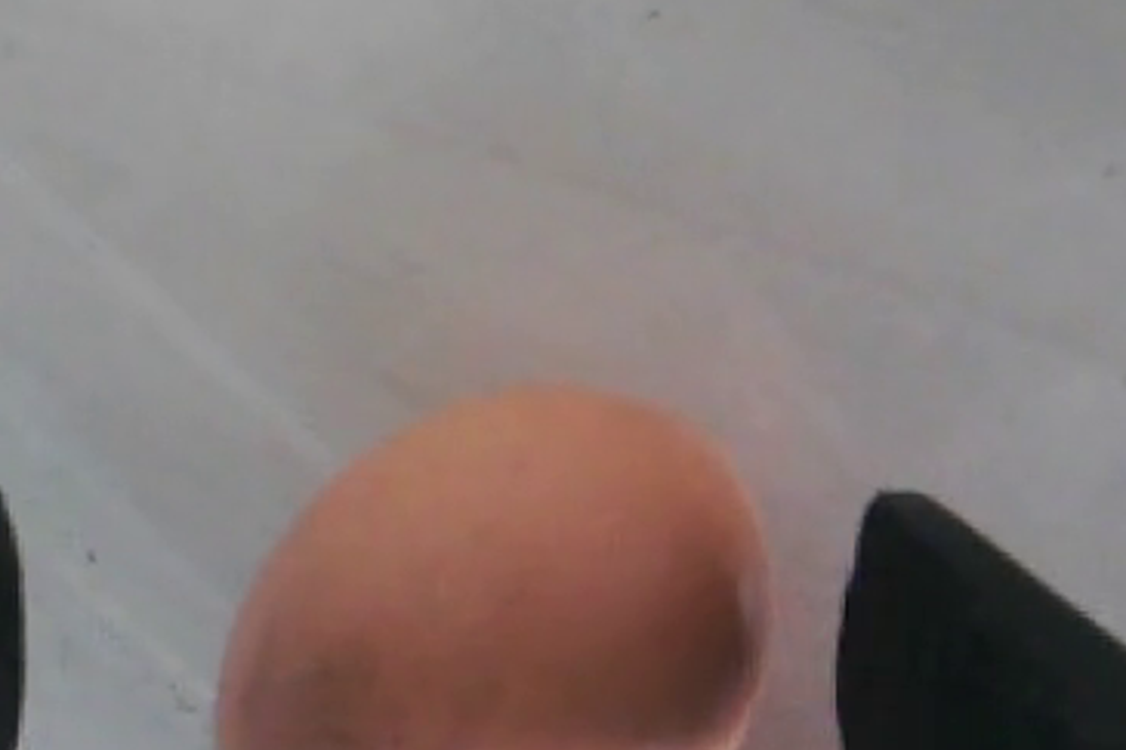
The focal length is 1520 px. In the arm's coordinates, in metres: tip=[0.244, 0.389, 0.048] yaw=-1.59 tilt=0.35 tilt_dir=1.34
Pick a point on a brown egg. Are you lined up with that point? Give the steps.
Brown egg: at (488, 665)
Going straight down, the gripper lands at: (447, 587)
Gap right in the picture ≈ 0.004 m
Gap up in the picture ≈ -0.004 m
Picture right, in the arm's axes = (cos(yaw), sin(yaw)) = (cos(-1.59), sin(-1.59)) = (-0.019, -1.000)
Picture up, in the arm's axes = (-sin(yaw), cos(yaw)) = (1.000, -0.019)
Move = gap right · picture right + gap up · picture up = 0.004 · (-0.019, -1.000) + (-0.004) · (1.000, -0.019) = (-0.004, -0.004) m
Goal = tip + move = (0.244, 0.389) + (-0.004, -0.004) = (0.240, 0.385) m
Distance to move = √((-0.004)² + (-0.004)²) = 0.006 m
Lined up (within 0.02 m)? 0.006 < 0.02, so yes
